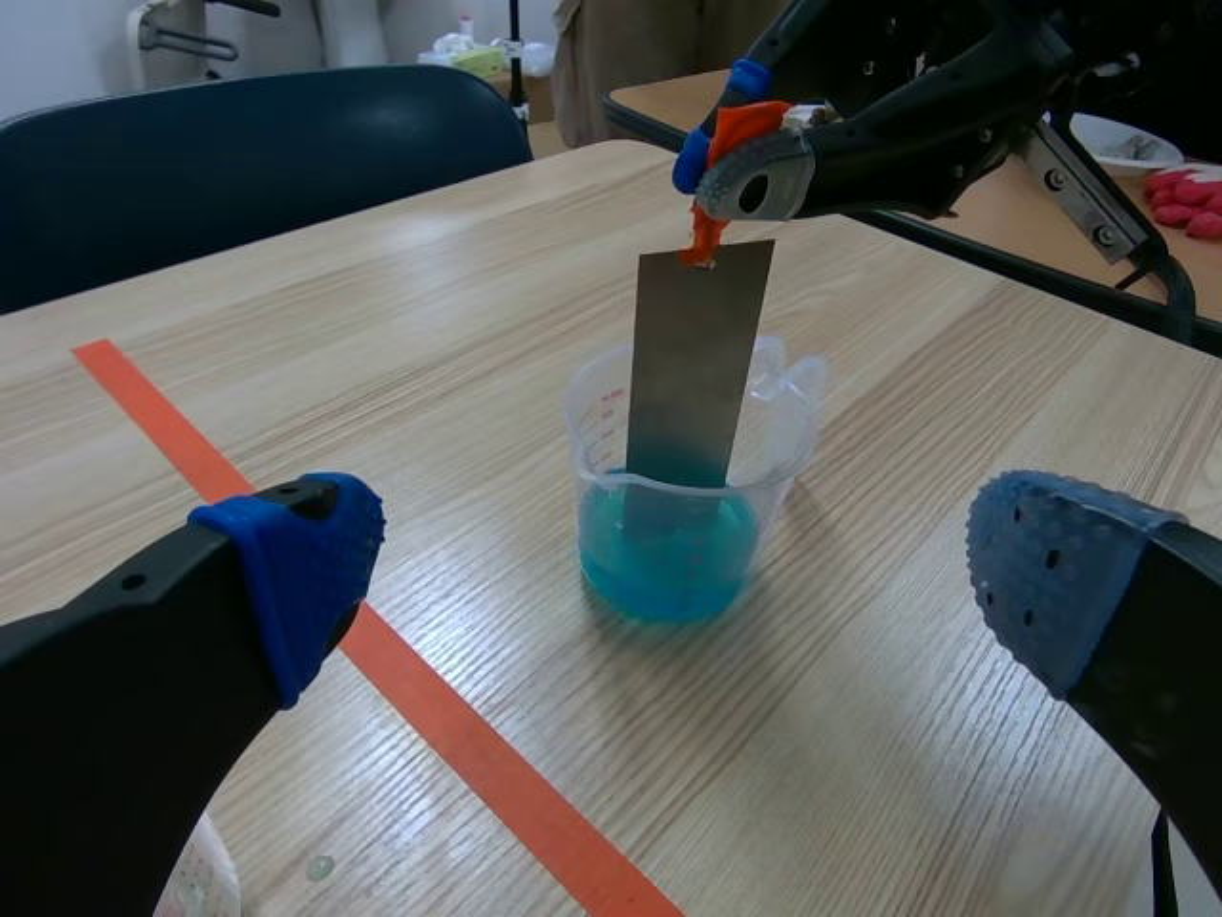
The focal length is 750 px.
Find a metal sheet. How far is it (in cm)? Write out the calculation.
Location: (697, 314)
Edge pixels: (635, 345), (748, 367)
Size in pixels = √((748 - 635)² + (367 - 345)²) = 115 px
Real size ≈ 3.9 cm
Depth = focal length · real size / size in pixels = 750 · 3.9 / 115 = 25.4 cm
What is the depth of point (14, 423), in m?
0.372
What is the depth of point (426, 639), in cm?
29.4
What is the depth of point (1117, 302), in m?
0.556
